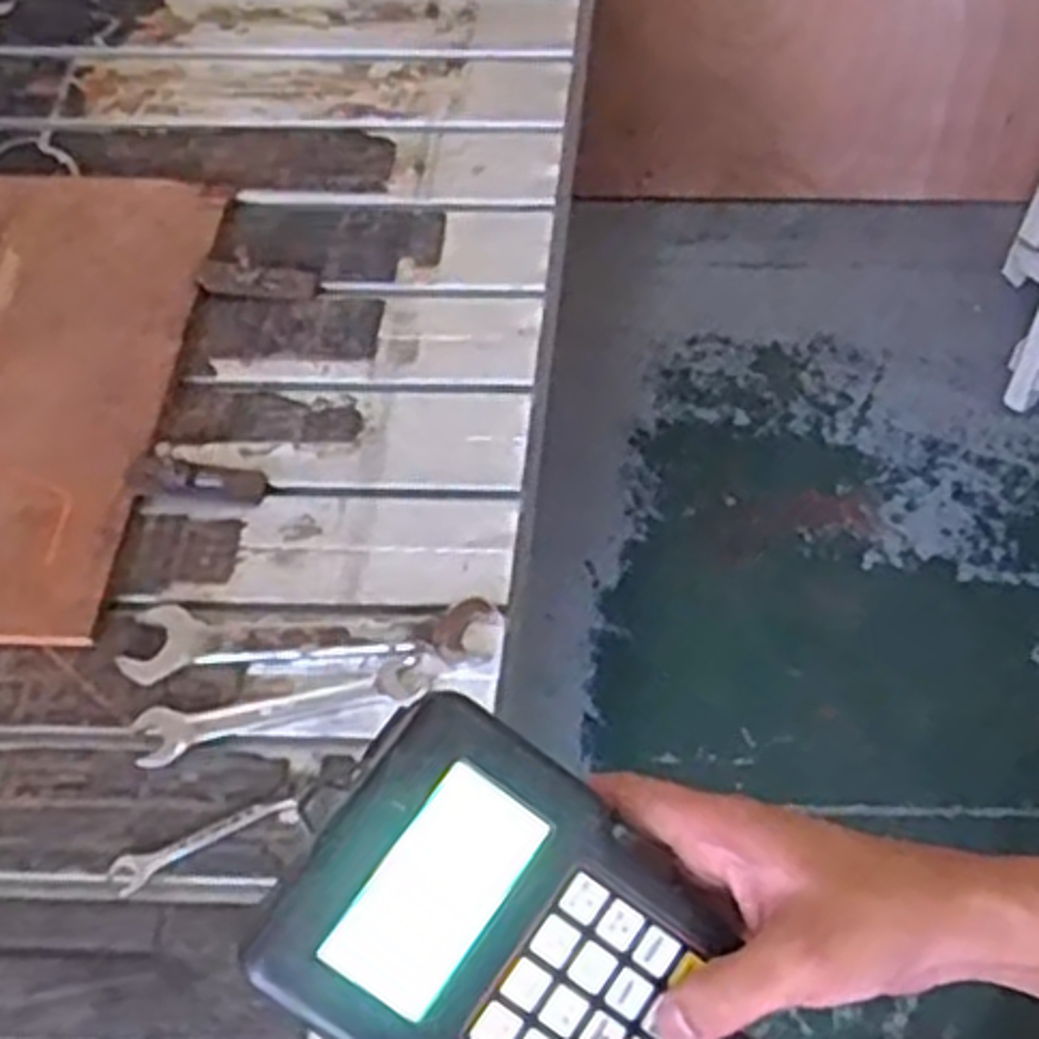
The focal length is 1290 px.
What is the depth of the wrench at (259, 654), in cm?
89.1
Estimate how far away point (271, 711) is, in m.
0.865
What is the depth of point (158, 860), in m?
0.806
